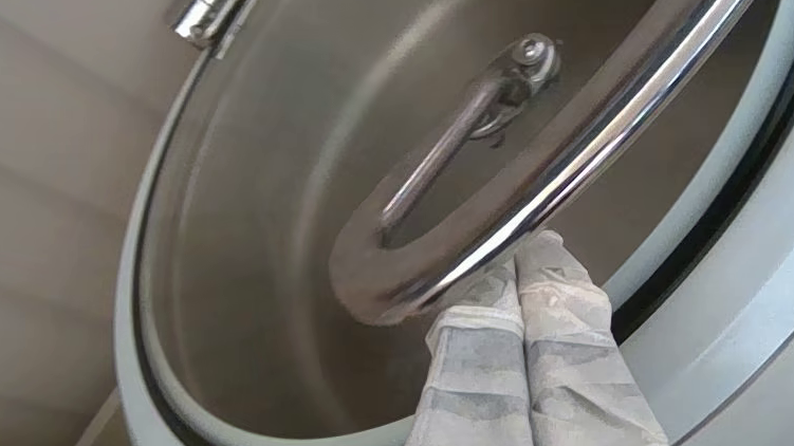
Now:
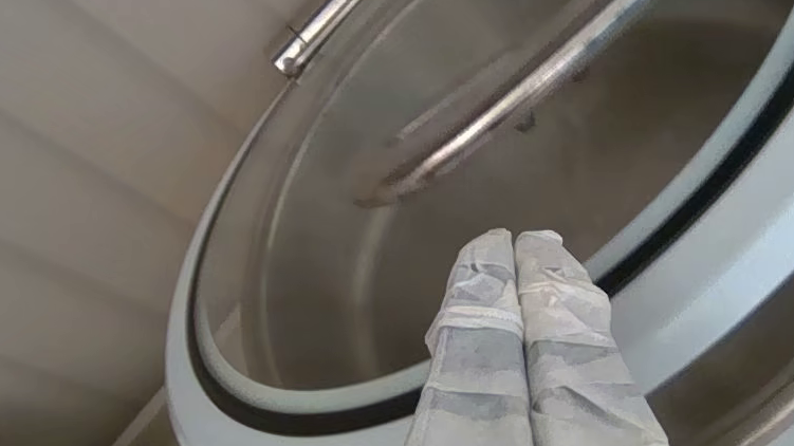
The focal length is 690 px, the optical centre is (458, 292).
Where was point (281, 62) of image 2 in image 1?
[186, 30]
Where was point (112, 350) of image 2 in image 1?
[50, 361]
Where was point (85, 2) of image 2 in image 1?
out of view
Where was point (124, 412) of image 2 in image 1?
[74, 426]
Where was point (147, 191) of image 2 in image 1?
[61, 186]
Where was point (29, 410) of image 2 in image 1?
out of view
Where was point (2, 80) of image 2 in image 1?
out of view
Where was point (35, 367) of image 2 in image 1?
out of view
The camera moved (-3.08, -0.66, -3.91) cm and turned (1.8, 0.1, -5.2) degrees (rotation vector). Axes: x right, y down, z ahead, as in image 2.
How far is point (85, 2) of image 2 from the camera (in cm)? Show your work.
Same point in image 1: out of view, so can't triangulate
Depth ≈ 39.6 cm
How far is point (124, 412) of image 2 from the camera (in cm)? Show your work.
Same point in image 1: (74, 426)
Lens distortion: small
Without the rotation = (74, 426) rotated by (-1.8, -0.1, 5.2) degrees = (59, 413)
Parallax in x = 59 - 124 = -65 px
Pixels from centre = 59 - 458 = -399 px
Depth = (focal length * move right - pixels from centre * move ahead) / parallax = (690 * (-3.08) - (-399) * (-3.91)) / (-65) = (-2125.2 - 1560.09) / (-65) = -3685.29 / (-65) = 56.7 cm
